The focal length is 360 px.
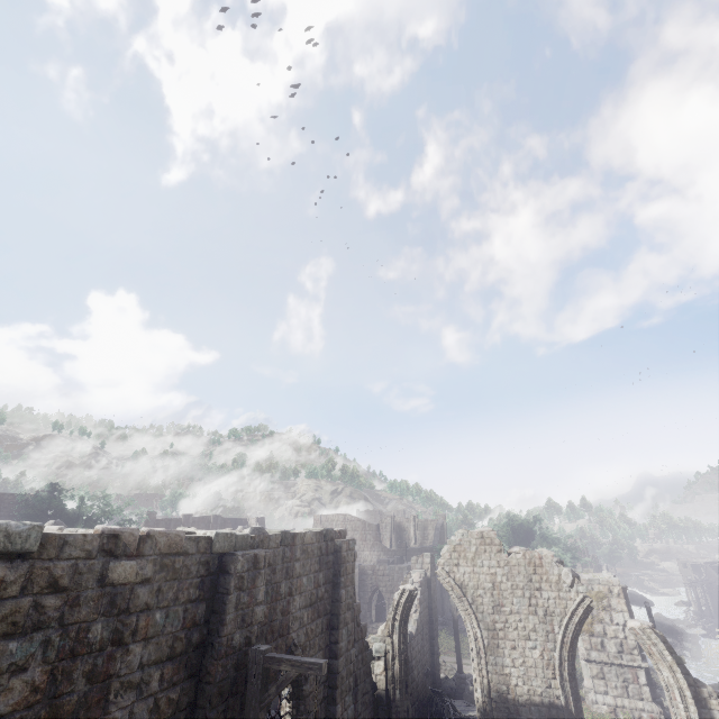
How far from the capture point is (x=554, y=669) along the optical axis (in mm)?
12383

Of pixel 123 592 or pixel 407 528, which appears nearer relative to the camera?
pixel 123 592

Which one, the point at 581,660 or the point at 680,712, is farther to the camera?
the point at 581,660

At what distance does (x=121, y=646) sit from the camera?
5715 millimetres

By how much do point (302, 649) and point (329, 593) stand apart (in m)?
1.93

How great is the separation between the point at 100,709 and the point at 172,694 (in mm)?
1386

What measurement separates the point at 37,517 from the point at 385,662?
3409 centimetres

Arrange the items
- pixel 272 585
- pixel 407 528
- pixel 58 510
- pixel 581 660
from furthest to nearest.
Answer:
pixel 407 528 → pixel 58 510 → pixel 581 660 → pixel 272 585

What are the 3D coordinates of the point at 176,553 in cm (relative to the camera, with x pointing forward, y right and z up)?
(682, -346, -367)

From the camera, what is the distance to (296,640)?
9.74 meters

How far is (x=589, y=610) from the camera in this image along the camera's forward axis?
12.8 meters

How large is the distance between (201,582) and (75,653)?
90.7 inches

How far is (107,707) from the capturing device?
5.41 metres

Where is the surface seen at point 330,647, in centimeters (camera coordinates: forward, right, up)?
(1122, -89, -899)

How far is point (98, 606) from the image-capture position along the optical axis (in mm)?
5469

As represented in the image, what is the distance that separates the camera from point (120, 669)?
18.6 ft

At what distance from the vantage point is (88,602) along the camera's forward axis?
5352 millimetres

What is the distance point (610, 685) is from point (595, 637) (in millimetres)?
2041

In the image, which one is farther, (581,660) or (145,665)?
(581,660)

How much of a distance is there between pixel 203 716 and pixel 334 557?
20.0ft

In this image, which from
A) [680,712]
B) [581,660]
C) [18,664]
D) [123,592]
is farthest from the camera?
[581,660]

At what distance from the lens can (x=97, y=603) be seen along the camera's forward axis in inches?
215

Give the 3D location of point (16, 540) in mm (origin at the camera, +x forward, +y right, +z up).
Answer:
(4688, -4475, -2366)
